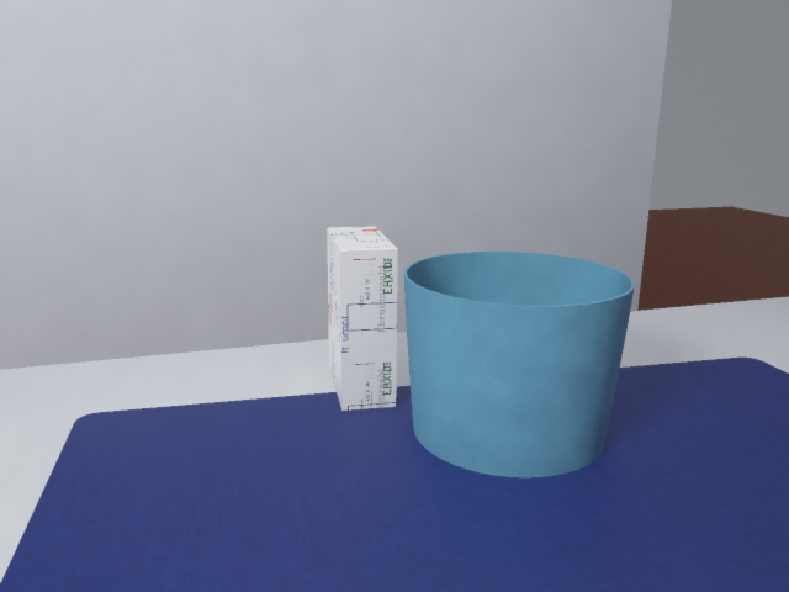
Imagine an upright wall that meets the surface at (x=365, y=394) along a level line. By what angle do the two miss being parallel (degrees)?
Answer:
0°
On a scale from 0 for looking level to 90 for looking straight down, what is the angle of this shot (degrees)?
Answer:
16°
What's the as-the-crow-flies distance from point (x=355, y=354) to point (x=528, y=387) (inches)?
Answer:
5 inches
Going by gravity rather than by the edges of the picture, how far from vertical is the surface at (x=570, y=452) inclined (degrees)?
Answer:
5°
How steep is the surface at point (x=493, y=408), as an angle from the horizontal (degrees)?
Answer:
85°
